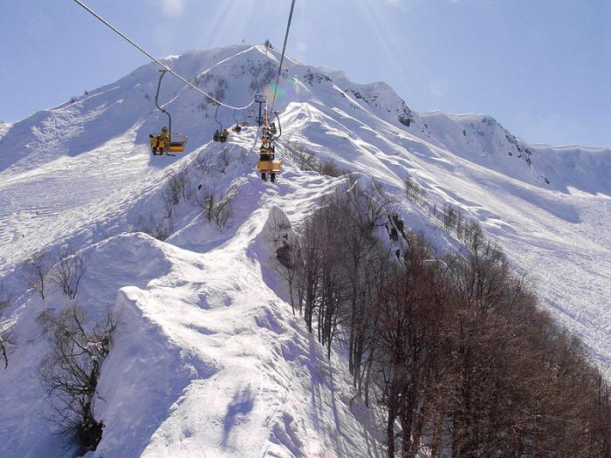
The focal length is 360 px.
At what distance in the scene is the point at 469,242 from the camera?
68562 millimetres

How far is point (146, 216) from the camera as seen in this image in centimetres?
5172

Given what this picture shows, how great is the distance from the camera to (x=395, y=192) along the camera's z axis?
71375mm

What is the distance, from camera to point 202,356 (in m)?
12.8

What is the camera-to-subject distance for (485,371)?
15.3 metres

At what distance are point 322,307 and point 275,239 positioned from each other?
8295 millimetres

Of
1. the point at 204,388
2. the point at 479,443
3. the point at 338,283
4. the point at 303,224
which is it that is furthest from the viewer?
the point at 303,224

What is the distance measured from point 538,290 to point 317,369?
194ft

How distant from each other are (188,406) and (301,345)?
953 cm

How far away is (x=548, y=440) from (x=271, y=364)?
1137cm

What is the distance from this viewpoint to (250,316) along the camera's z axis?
17438mm

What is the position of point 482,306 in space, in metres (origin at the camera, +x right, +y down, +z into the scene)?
(10.05, 4.42, 20.67)

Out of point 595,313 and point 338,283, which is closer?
point 338,283

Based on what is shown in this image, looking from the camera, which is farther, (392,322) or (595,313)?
(595,313)

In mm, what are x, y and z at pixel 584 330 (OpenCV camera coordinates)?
(41619, 15110, 54281)

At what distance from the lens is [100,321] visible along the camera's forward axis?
17703 mm

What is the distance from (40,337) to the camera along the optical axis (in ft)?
59.7

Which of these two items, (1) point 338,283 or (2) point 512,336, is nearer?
(2) point 512,336

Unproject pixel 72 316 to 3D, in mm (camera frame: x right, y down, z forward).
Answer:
(-11695, 4372, 18219)

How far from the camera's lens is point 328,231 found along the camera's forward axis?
29.3m

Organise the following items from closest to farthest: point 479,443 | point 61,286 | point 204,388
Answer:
1. point 204,388
2. point 479,443
3. point 61,286

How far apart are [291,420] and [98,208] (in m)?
60.0

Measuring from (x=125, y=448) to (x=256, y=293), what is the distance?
448 inches
